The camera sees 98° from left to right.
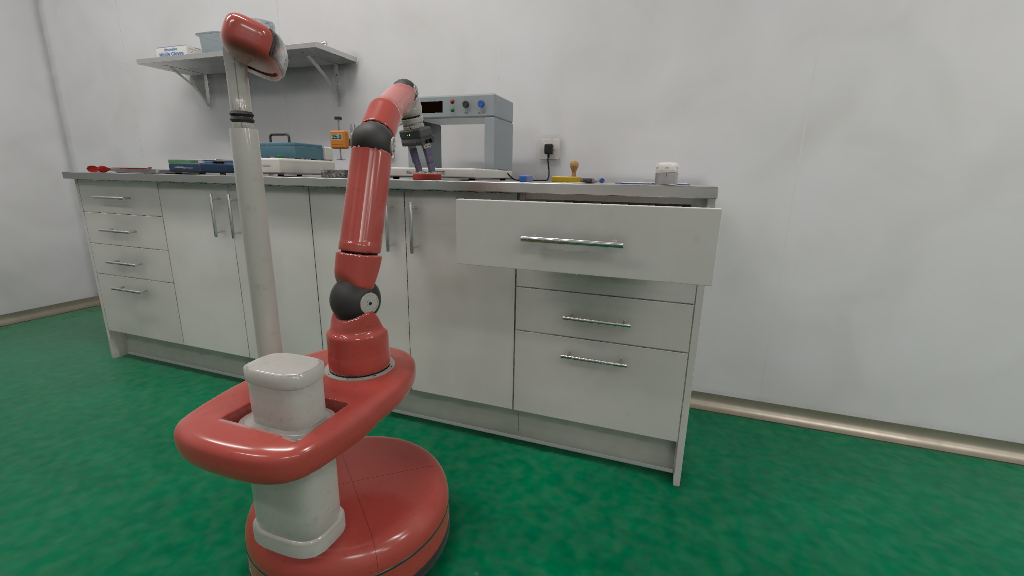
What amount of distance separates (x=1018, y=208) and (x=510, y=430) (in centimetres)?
180.0

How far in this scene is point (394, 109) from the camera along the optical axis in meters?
1.10

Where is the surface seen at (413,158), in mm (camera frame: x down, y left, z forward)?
(-414, 315, 1421)

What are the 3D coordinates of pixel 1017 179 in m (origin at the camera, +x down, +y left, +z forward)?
(-0.341, -1.587, 1.395)

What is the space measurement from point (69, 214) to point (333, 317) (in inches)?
124.91

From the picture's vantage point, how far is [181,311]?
78.27 inches

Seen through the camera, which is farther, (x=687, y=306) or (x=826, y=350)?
(x=826, y=350)

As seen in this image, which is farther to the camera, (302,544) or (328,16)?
(328,16)

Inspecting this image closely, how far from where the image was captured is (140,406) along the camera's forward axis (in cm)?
178.9

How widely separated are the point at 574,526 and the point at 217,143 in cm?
262.9

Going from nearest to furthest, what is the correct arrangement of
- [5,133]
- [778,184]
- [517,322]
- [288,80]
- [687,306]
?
1. [687,306]
2. [517,322]
3. [778,184]
4. [288,80]
5. [5,133]

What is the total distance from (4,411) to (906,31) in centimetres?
349.3

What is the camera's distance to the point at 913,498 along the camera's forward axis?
1350 mm

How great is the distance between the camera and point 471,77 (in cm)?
190.3

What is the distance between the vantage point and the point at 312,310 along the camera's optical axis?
5.665 ft

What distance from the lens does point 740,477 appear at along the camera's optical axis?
1430 mm

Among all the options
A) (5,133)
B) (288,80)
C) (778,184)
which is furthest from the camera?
(5,133)

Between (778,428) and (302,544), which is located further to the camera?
(778,428)

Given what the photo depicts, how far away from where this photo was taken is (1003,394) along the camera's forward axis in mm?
1528

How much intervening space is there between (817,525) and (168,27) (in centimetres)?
359.3

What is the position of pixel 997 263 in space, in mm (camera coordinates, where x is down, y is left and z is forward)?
(-80, -1592, 1456)

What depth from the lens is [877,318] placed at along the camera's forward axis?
1.60 meters

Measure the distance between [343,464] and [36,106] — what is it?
10.898 ft
